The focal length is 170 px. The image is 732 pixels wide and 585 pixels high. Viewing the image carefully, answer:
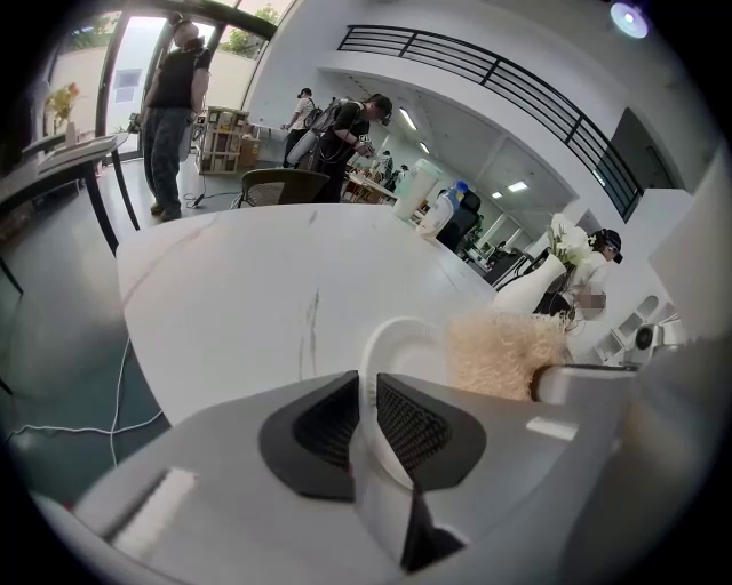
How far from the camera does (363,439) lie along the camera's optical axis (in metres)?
0.098

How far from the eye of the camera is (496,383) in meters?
0.086

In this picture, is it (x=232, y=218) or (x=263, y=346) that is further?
(x=232, y=218)

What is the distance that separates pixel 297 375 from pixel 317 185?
1.152 metres

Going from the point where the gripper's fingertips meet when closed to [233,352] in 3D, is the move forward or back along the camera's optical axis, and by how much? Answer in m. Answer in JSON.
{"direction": "back", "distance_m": 0.021}

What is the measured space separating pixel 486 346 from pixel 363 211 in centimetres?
38.5

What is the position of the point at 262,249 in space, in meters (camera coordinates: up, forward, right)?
(0.040, 0.159, -0.103)

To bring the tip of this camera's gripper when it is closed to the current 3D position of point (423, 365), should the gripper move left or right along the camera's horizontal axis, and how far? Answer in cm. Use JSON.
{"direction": "right", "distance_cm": 4.9}

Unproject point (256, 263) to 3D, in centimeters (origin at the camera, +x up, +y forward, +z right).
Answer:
(2.3, 14.4, -9.9)

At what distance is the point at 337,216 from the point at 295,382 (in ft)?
0.937

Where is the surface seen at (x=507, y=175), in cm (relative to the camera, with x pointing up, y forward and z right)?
(280.9, 307.5, 354.5)

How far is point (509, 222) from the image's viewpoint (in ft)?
14.045

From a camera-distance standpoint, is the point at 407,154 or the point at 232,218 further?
the point at 407,154

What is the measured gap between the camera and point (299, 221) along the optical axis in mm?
230

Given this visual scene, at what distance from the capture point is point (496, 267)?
2.075 m

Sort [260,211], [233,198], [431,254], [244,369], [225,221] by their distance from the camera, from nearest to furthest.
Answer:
[244,369] < [225,221] < [260,211] < [431,254] < [233,198]

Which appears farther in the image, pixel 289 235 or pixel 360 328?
pixel 289 235

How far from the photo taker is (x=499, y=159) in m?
2.786

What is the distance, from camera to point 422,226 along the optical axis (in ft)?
1.624

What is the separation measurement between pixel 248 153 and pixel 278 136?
1.034 meters

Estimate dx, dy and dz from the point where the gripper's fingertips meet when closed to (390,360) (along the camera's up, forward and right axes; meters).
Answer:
(-0.010, 0.034, 0.015)

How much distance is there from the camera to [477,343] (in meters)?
0.097

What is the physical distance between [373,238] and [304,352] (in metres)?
0.247

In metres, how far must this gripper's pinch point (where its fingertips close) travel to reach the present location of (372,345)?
0.032

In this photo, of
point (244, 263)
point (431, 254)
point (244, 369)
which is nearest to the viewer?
point (244, 369)

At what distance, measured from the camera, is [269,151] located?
2.872 m

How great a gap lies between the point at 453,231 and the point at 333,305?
6.734ft
